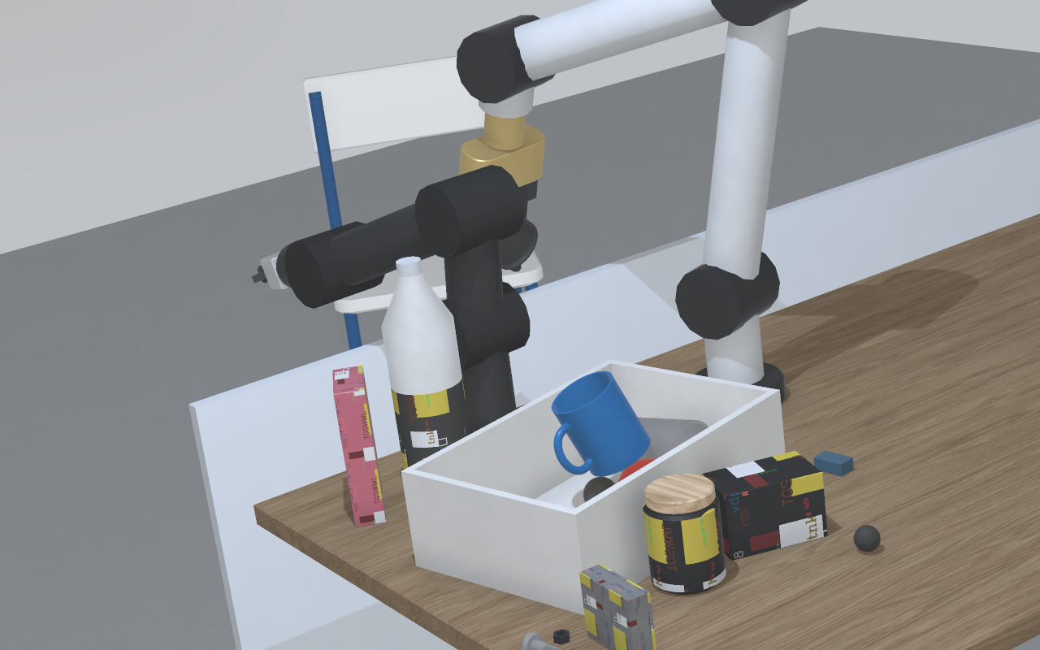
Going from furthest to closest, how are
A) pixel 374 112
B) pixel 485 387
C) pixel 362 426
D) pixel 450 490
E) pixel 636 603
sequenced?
1. pixel 374 112
2. pixel 485 387
3. pixel 362 426
4. pixel 450 490
5. pixel 636 603

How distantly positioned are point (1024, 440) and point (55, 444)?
295.1 centimetres

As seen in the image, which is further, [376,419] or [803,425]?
[376,419]

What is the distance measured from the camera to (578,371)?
2.89 m

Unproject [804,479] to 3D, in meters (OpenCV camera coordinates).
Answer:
(0.316, 0.172, 2.174)

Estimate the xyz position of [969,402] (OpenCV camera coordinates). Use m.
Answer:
(0.578, 0.100, 2.515)

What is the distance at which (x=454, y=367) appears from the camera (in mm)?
2364

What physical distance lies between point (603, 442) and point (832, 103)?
4972 mm

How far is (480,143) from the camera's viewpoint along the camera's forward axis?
268.0 centimetres

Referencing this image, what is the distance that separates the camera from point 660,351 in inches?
116.87

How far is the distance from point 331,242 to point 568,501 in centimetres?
51.2

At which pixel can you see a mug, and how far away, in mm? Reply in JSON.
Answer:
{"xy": [598, 426], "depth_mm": 2250}

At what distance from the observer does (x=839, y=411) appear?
100.07 inches

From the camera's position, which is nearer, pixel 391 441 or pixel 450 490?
pixel 450 490

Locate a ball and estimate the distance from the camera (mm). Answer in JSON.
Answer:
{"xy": [867, 538], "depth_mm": 2140}

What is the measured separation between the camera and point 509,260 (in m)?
2.78

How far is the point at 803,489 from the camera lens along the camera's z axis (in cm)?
217.8

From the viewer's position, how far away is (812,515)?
219.0 cm

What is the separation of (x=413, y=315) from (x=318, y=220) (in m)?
4.12
